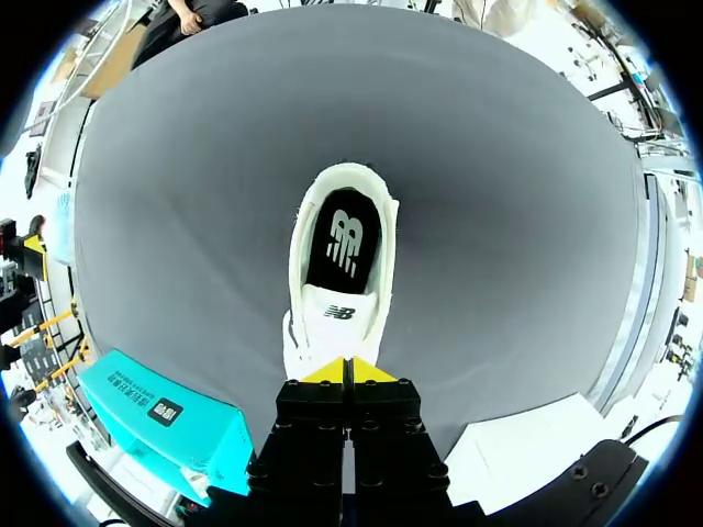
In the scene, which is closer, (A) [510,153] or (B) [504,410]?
(A) [510,153]

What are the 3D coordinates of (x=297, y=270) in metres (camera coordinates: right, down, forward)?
(-0.040, 0.001, 0.174)

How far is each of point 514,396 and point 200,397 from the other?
0.565 metres

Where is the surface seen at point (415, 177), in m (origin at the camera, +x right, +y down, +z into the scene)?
(0.072, -0.100, 0.232)

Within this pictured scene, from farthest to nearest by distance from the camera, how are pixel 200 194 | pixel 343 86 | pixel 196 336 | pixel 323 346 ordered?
1. pixel 196 336
2. pixel 200 194
3. pixel 343 86
4. pixel 323 346

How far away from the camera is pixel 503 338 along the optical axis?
268 mm

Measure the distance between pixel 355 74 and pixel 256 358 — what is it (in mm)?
393

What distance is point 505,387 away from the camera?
28.6 cm

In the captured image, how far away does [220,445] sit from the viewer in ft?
0.746

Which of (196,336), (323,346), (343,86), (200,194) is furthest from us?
(196,336)

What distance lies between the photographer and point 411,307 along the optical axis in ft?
0.860

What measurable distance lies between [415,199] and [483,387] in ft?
0.983

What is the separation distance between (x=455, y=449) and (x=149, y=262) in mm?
627

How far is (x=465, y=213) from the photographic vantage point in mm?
238

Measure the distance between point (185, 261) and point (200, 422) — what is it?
0.256m

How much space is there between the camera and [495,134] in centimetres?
21.4

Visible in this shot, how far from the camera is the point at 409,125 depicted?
220mm

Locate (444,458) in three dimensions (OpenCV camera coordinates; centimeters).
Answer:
(19.4, 38.8, 32.6)

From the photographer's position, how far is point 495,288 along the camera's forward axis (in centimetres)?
25.4

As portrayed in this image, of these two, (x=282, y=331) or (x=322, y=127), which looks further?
(x=282, y=331)

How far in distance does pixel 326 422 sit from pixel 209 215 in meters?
0.278

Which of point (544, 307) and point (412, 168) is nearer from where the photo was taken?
point (412, 168)

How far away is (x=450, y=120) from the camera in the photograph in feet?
0.705
